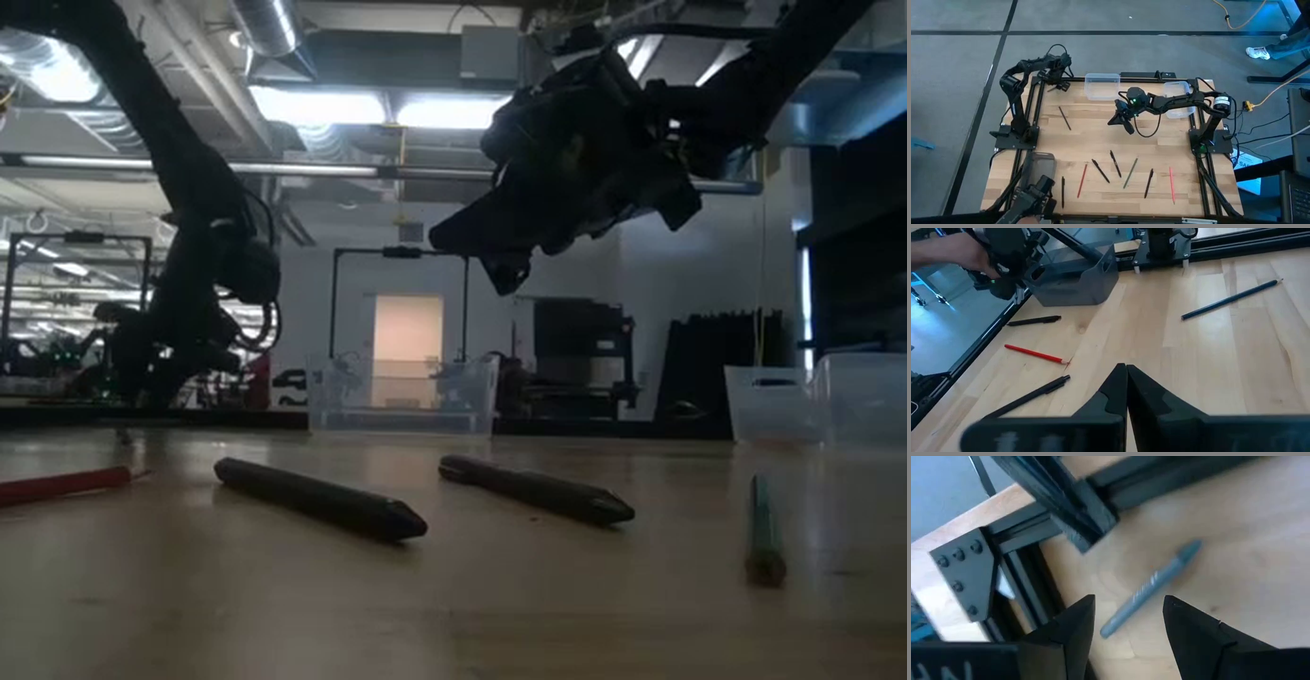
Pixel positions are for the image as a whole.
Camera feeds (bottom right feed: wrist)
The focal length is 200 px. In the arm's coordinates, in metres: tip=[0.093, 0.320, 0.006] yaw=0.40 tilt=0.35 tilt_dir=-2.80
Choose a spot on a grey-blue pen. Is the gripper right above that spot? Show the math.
Grey-blue pen: at (1151, 588)
Spot straight below the gripper: (1137, 593)
Error right in the picture ~ 0.007 m
Error up in the picture ~ 0.005 m
Picture right, in the arm's axes = (cos(yaw), sin(yaw)) = (cos(0.40), sin(0.40)) = (0.921, 0.389)
Picture up, in the arm's axes = (-sin(yaw), cos(yaw)) = (-0.389, 0.921)
Move = error right * picture right + error up * picture up = 0.007 * (0.921, 0.389) + 0.005 * (-0.389, 0.921) = (0.005, 0.007) m
New position = tip + move = (0.093, 0.320) + (0.005, 0.007) = (0.098, 0.327) m
Length of the move = sqrt(0.005**2 + 0.007**2) = 0.009 m
Lined up (within 0.02 m)? 0.009 < 0.02, so yes
